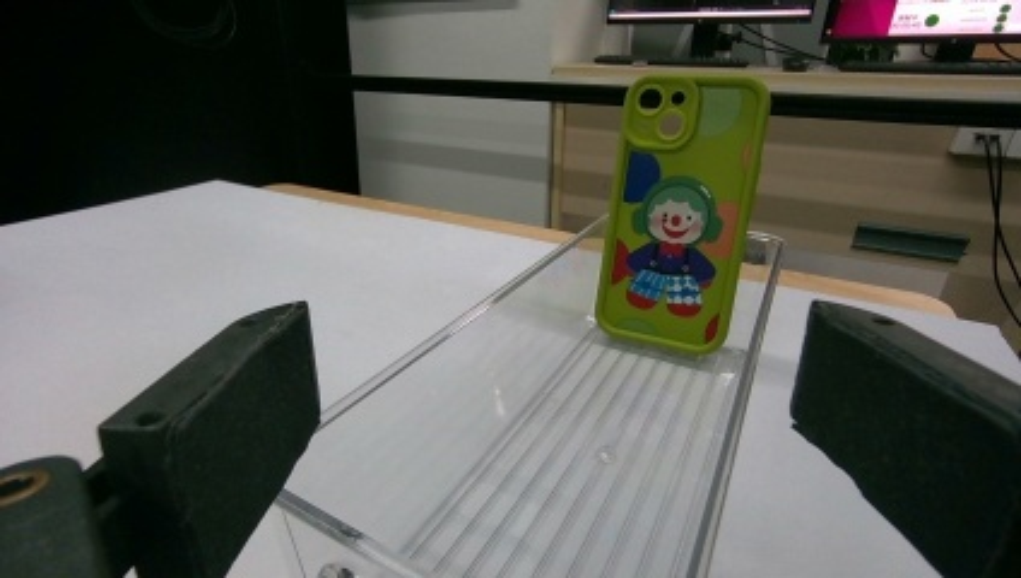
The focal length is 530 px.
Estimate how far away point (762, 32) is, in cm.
181.3
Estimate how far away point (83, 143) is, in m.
1.233
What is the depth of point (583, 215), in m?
1.621
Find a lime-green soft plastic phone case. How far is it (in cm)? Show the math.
Location: (692, 131)
Endpoints: (657, 342), (701, 78)
Apparent size = sqrt((701 - 657)^2 + (342 - 78)^2) = 268 px
Physical size ≈ 14.6 cm
Depth = focal length * physical size / apparent size = 530 * 14.6 / 268 = 28.9 cm
